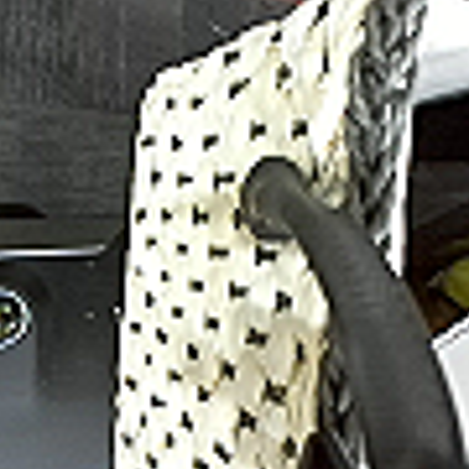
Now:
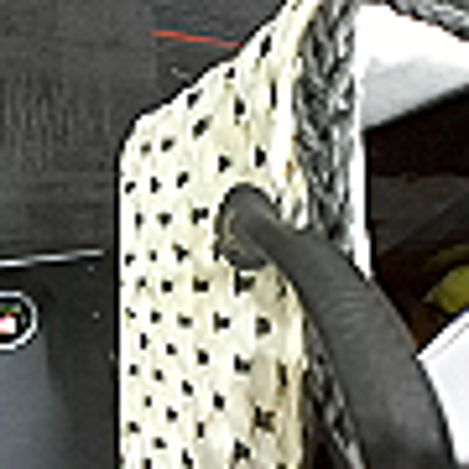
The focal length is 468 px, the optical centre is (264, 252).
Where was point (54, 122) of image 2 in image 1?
[61, 48]
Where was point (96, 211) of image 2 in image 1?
[97, 155]
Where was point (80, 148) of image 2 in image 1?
[87, 82]
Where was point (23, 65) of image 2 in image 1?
out of view
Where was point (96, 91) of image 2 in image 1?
[113, 19]
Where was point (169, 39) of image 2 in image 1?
out of view
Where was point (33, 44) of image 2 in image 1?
out of view
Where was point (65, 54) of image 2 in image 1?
out of view
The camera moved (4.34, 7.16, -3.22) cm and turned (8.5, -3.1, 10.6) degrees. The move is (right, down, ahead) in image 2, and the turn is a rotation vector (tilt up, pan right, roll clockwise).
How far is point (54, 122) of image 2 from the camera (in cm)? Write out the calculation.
Match in image 1: (61, 48)
Lens distortion: small
With the camera's turn undone = (61, 48) rotated by (-8.5, 3.1, -10.6) degrees = (73, 164)
Shift in y = 164 − 122 = 42 px
Pixels from centre = 164 − 252 = -88 px
Depth = (focal length × move down − pixels from centre × move ahead) ÷ shift = (468 × 7.16 − (-88) × (-3.22)) ÷ 42 = (3350.88 − 283.36) ÷ 42 = 3067.52 ÷ 42 = 73.0 cm
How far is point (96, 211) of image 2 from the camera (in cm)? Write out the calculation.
Match in image 1: (97, 155)
Lens distortion: small
With the camera's turn undone = (97, 155) rotated by (-8.5, 3.1, -10.6) degrees = (119, 255)
Shift in y = 255 − 211 = 44 px
Pixels from centre = 255 − 252 = 3 px
Depth = (focal length × move down − pixels from centre × move ahead) ÷ shift = (468 × 7.16 − 3 × (-3.22)) ÷ 44 = (3350.88 − (-9.66)) ÷ 44 = 3360.54 ÷ 44 = 76.4 cm
